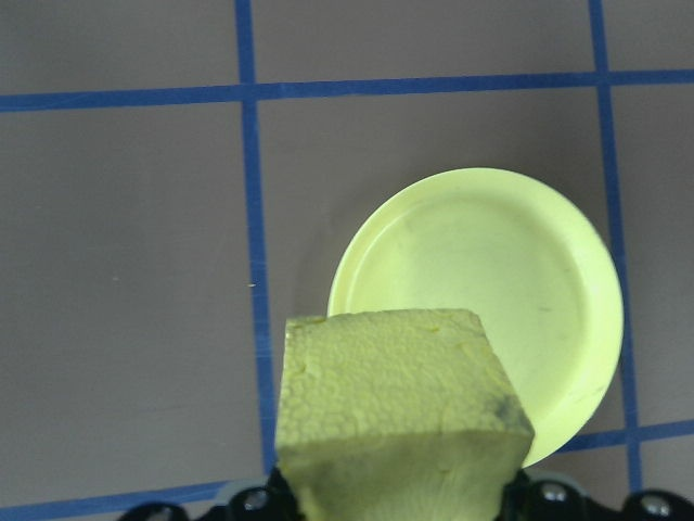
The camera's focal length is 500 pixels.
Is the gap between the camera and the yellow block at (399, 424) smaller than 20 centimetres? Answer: yes
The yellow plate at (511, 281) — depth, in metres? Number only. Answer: 0.320
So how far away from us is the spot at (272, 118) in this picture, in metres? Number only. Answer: 0.308
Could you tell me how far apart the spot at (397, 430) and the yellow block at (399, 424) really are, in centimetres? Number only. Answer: 0.2
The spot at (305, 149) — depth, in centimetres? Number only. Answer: 31.0
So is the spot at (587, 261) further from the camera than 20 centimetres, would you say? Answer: yes
